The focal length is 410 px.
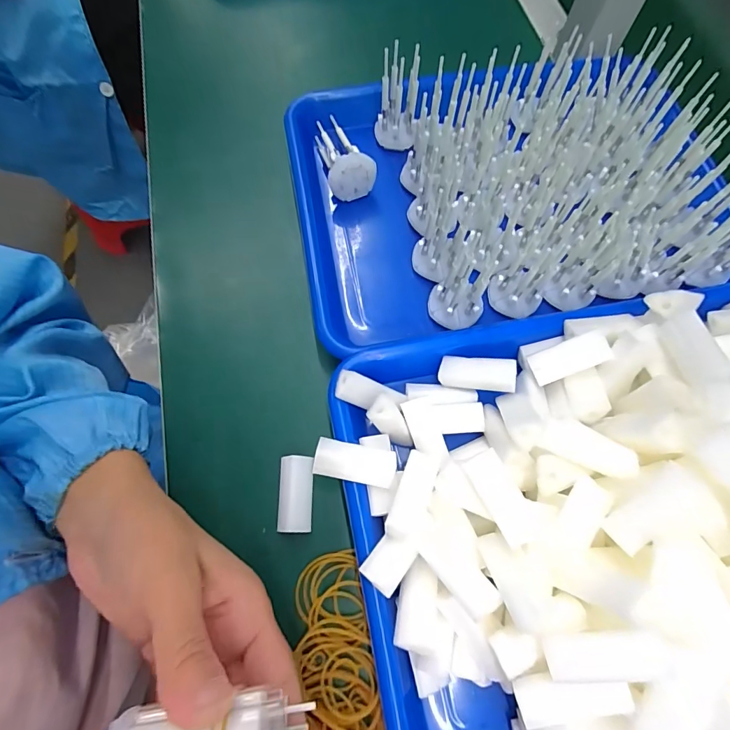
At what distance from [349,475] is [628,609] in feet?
0.45

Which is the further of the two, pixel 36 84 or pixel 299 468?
pixel 36 84

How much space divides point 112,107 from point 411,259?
742 mm

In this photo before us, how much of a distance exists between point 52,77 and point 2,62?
7.2 cm

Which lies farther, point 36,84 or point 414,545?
point 36,84

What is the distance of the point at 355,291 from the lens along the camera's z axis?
1.042ft

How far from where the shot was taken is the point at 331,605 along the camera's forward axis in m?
0.24

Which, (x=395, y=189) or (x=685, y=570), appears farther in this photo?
(x=395, y=189)

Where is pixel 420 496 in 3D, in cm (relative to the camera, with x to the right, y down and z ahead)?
(3.1, 7.2, 22.9)

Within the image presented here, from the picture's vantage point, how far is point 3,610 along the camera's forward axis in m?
0.18

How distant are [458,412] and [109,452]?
203 millimetres

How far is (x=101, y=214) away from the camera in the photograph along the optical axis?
3.151ft

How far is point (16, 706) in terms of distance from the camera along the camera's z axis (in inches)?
7.20

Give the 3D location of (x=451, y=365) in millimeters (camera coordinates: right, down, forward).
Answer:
(55, 0, 265)

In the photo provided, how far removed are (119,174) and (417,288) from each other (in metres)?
0.83

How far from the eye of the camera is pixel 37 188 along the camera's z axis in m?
1.09

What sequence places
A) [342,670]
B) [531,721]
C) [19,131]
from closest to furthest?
[531,721], [342,670], [19,131]

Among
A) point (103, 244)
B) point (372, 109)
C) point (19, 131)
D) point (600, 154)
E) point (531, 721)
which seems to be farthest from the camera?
point (103, 244)

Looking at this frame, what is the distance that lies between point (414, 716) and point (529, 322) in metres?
0.23

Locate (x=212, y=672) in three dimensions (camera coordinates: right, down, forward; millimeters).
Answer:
(-55, 111, 150)

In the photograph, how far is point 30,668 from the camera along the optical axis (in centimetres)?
19.0

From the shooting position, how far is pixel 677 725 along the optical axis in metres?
0.17

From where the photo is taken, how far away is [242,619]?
191 millimetres
